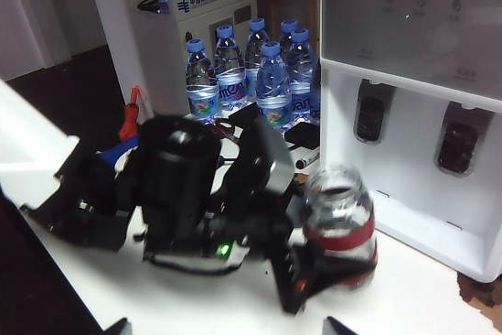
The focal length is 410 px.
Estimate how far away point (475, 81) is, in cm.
36.6
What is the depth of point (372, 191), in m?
0.60
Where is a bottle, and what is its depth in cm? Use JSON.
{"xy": [202, 91], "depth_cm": 81.7}
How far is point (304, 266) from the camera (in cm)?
33.7
